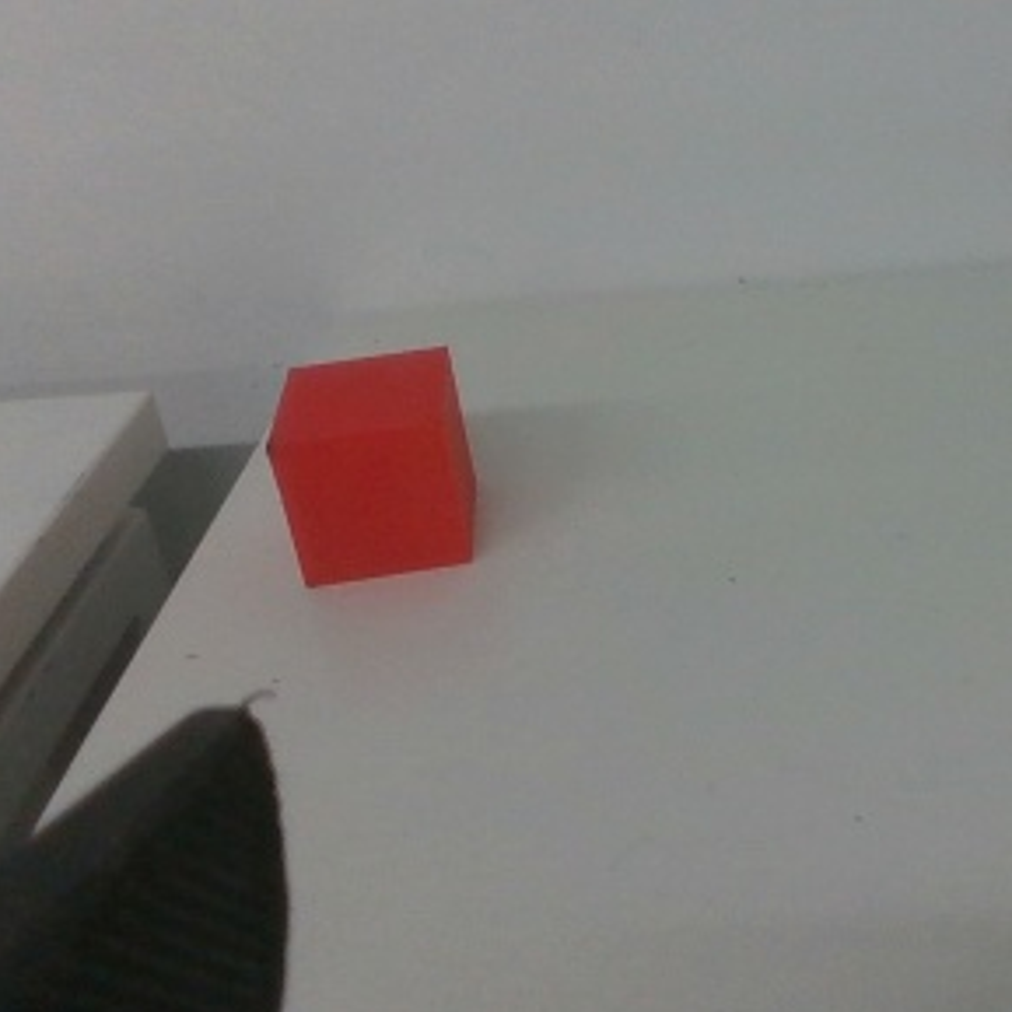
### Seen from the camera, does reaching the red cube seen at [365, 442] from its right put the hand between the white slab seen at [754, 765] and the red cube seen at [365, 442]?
yes

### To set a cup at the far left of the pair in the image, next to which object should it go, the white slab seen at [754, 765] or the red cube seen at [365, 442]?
the red cube

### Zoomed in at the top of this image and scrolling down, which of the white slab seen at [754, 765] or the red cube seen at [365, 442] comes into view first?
the red cube

